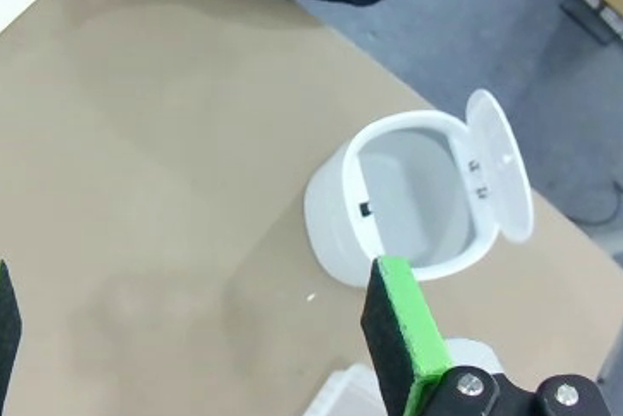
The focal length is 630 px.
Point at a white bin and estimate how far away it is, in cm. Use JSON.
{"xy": [426, 188], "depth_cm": 59.3}
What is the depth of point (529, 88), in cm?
172.7
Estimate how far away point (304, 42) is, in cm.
65.2
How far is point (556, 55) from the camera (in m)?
1.778
